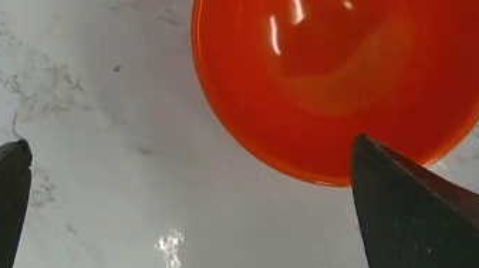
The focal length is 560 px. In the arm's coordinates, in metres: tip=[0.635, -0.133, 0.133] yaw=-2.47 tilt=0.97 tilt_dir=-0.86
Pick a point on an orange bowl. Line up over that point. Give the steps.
Orange bowl: pixel (347, 21)
Going straight down, the gripper lands at: (205, 143)
Error right in the picture: about 0.059 m
Error up in the picture: about 0.050 m
Picture right, in the arm's axes = (cos(yaw), sin(yaw)) = (cos(-2.47), sin(-2.47)) = (-0.783, -0.622)
Picture up, in the arm's axes = (-sin(yaw), cos(yaw)) = (0.622, -0.783)
Move = error right * picture right + error up * picture up = 0.059 * (-0.783, -0.622) + 0.050 * (0.622, -0.783) = (-0.015, -0.076) m
New position = tip + move = (0.635, -0.133) + (-0.015, -0.076) = (0.620, -0.209) m
Distance to move = sqrt((-0.015)^2 + (-0.076)^2) = 0.077 m
Lined up to begin with (within 0.02 m)? 0.077 >= 0.02, so no
